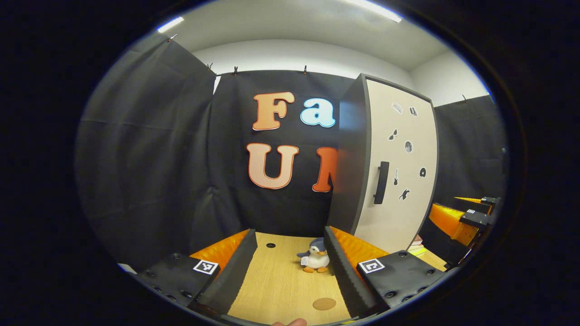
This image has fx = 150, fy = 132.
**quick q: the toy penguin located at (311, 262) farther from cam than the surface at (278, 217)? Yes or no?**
no

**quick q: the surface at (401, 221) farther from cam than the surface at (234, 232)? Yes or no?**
no

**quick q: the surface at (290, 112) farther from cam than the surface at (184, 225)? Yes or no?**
yes

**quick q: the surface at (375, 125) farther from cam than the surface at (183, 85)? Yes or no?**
no

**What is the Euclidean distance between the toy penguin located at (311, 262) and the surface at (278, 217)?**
about 44.3 centimeters

